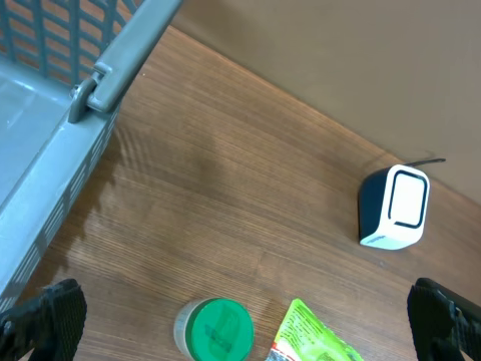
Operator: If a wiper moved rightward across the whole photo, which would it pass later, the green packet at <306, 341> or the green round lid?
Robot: The green packet.
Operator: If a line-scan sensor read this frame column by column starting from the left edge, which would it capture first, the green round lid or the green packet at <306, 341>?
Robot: The green round lid.
